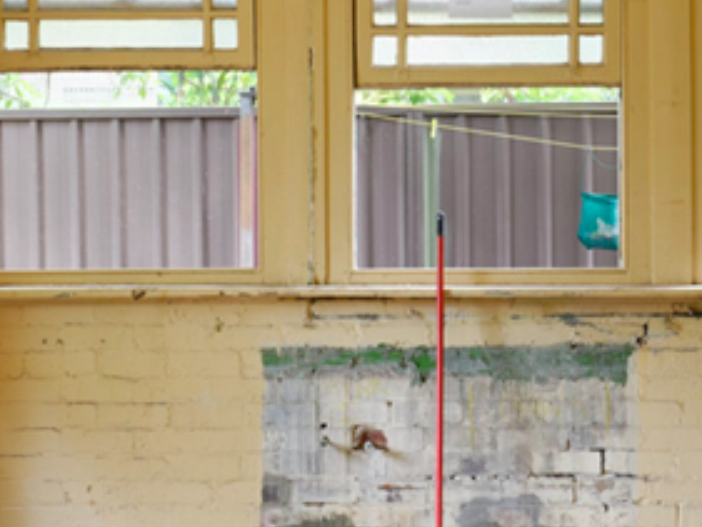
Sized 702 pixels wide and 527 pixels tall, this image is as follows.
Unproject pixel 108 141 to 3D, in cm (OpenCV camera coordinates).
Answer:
(-83, -42, 455)

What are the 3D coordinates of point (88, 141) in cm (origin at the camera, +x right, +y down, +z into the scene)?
(-90, -42, 455)

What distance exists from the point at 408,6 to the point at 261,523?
5.54 feet

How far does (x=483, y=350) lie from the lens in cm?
406

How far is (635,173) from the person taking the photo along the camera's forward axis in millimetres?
4048

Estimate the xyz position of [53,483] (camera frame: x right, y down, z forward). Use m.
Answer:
(-0.92, 0.68, 4.15)

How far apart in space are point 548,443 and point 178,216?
149cm

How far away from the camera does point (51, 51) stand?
415 centimetres

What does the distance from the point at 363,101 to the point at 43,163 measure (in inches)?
45.5

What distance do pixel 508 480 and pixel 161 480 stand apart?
3.56 feet

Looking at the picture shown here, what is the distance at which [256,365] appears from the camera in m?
4.11

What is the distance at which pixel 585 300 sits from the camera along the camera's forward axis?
13.2 ft

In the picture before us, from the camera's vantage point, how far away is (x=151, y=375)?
413cm

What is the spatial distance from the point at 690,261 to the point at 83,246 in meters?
2.06

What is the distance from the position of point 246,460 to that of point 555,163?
4.75 feet

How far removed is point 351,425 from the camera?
4.09 metres

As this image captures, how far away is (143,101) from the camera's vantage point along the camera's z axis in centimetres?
457

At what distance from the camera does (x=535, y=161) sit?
4429 mm
